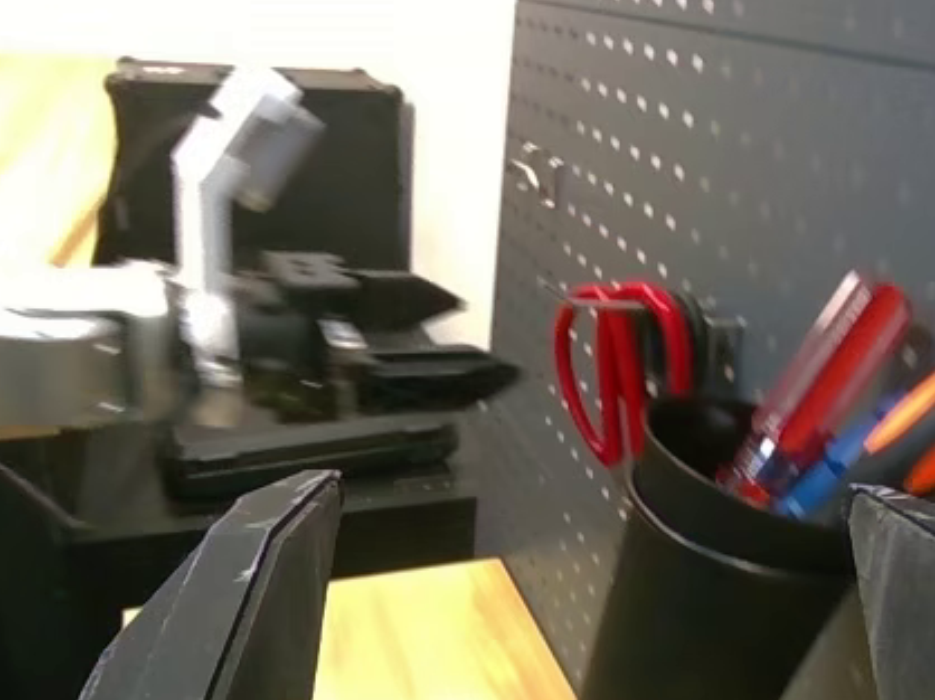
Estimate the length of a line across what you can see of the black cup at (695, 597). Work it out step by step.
True span ≈ 6.3 cm
Edge pixels: (612, 579), (822, 626)
Span in pixels = √((822 - 612)² + (626 - 579)²) = 215 px
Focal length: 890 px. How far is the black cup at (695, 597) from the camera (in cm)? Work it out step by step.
Distance = focal length · true span / span in pixels = 890 · 6.3 / 215 = 26.1 cm
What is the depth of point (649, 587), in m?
0.26
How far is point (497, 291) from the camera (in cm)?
68.7
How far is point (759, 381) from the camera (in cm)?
37.3
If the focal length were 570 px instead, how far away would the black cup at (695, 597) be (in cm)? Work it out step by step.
Distance = focal length · true span / span in pixels = 570 · 6.3 / 215 = 16.7 cm
